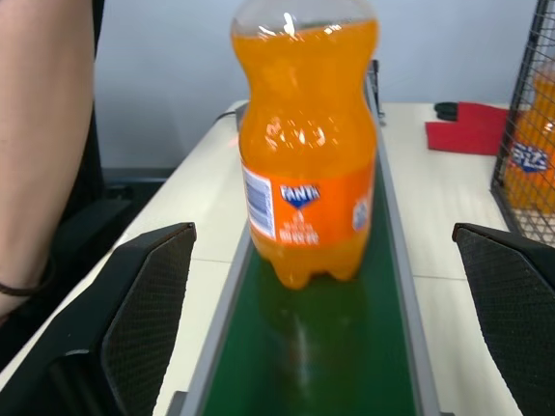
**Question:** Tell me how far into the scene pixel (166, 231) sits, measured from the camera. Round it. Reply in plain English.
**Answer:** It's about 0.09 m away.

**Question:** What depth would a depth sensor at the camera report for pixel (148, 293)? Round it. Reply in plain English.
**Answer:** Roughly 0.07 m.

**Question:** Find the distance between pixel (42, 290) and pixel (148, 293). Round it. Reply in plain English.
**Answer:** Roughly 0.38 m in a straight line.

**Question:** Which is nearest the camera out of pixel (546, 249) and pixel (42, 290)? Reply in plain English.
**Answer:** Pixel (546, 249), I think.

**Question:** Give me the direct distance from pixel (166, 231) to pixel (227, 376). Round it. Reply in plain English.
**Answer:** Roughly 0.09 m.

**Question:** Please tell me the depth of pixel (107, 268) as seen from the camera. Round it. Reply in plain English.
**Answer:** Close to 0.07 m.

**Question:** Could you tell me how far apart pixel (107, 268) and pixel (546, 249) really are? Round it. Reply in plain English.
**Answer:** roughly 0.09 m

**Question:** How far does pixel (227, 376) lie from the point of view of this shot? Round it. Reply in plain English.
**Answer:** Somewhere near 0.16 m.

